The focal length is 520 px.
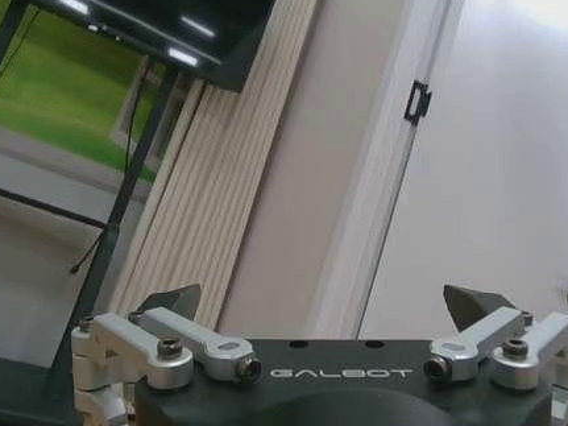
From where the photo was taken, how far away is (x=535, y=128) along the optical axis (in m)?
1.791

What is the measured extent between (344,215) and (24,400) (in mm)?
980

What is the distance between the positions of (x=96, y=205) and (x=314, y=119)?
82.2cm

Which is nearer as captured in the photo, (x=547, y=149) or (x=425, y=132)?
(x=425, y=132)

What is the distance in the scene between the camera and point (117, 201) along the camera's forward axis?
5.703 ft

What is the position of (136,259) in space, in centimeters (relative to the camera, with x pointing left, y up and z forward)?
(49.5, -15.3, 176.3)

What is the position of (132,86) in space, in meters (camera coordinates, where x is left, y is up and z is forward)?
(0.553, 0.463, 1.873)

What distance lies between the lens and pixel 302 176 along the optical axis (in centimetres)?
172.8

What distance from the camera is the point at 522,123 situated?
5.690ft

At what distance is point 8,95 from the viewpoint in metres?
1.708

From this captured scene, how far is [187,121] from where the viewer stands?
184.3cm

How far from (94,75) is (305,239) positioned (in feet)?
3.155

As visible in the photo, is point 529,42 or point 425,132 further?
point 529,42

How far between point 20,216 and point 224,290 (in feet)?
2.393

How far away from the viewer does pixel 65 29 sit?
177.2 centimetres

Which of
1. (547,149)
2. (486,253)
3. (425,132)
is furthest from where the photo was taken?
(547,149)

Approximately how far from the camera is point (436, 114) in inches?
57.90

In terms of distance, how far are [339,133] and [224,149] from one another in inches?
18.80

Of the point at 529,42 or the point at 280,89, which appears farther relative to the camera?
the point at 280,89

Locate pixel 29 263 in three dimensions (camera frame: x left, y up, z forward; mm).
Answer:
(849, -166, 1756)

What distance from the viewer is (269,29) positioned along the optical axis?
6.400 ft

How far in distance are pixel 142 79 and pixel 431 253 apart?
1191mm

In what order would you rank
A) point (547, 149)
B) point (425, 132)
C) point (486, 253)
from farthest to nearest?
point (547, 149)
point (486, 253)
point (425, 132)
